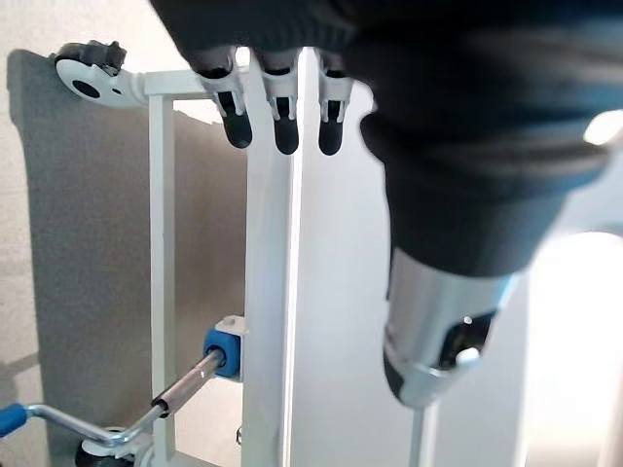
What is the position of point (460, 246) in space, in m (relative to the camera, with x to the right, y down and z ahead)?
(0.030, -0.001, 0.063)

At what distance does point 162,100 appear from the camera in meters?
0.461

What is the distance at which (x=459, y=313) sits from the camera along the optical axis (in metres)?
0.073

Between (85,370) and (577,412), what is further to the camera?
(85,370)

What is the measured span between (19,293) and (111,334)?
0.165 m

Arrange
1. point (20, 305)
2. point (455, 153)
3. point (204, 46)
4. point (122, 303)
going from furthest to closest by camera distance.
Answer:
1. point (122, 303)
2. point (20, 305)
3. point (204, 46)
4. point (455, 153)

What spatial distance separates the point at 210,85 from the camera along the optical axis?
0.127 metres

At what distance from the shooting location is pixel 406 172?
0.061 m

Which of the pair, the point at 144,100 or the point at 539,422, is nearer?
the point at 539,422

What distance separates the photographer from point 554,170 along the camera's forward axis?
0.052 meters

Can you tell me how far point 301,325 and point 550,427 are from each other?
0.200 m

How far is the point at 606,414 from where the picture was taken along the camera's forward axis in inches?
8.28

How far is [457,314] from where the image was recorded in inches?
2.89

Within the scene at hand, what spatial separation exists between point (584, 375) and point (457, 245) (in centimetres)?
23.4

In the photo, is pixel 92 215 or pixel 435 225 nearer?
pixel 435 225

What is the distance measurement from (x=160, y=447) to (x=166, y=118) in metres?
0.539

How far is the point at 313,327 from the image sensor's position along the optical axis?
0.263 m

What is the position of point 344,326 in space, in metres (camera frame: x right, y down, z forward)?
(0.022, 0.064, 0.254)

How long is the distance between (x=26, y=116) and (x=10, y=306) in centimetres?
27.6

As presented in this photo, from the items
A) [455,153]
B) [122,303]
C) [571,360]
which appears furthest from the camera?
[122,303]

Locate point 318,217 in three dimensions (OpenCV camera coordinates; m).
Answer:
(0.001, -0.028, 0.257)

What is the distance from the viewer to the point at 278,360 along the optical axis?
0.274 metres

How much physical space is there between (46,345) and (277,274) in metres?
0.441
